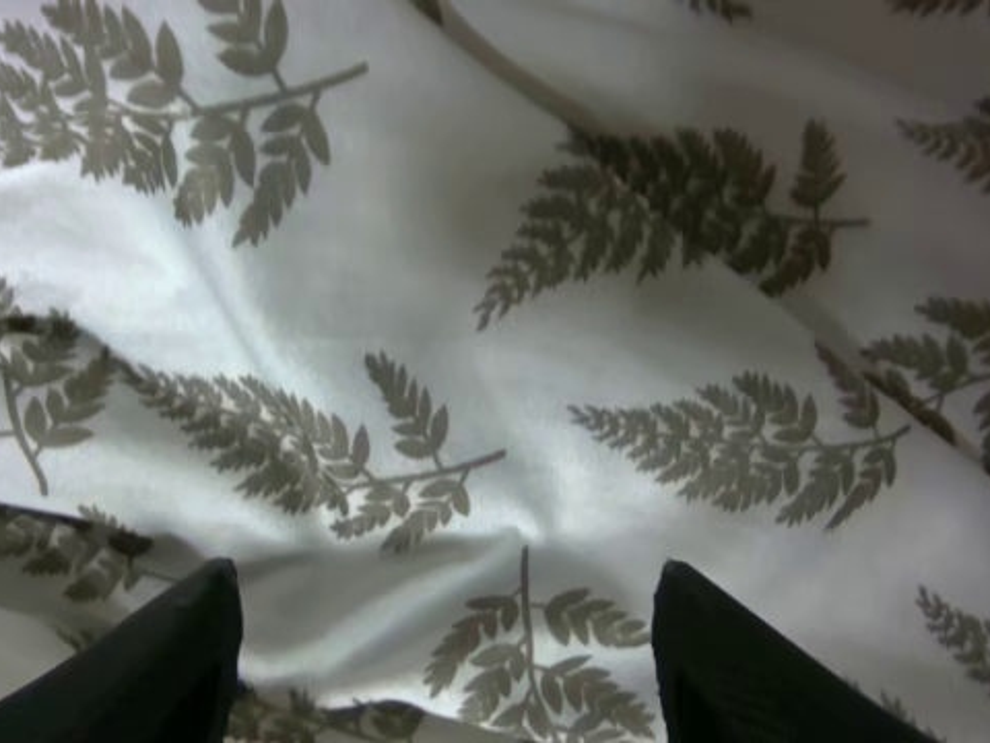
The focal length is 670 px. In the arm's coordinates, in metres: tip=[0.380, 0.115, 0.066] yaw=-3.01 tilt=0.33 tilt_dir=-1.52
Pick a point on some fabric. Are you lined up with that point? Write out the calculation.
Fabric: pixel (541, 296)
Going straight down, the gripper lands at: (438, 477)
Gap right in the picture ≈ 0.024 m
Gap up in the picture ≈ 0.045 m
Picture right, in the arm's axes = (cos(yaw), sin(yaw)) = (cos(-3.01), sin(-3.01)) = (-0.991, -0.131)
Picture up, in the arm's axes = (-sin(yaw), cos(yaw)) = (0.131, -0.991)
Move = gap right × picture right + gap up × picture up = 0.024 × (-0.991, -0.131) + 0.045 × (0.131, -0.991) = (-0.018, -0.048) m
New position = tip + move = (0.380, 0.115) + (-0.018, -0.048) = (0.362, 0.067) m
Distance to move = √((-0.018)² + (-0.048)²) = 0.051 m
Lined up (within 0.02 m)? 0.051 ≥ 0.02, so no
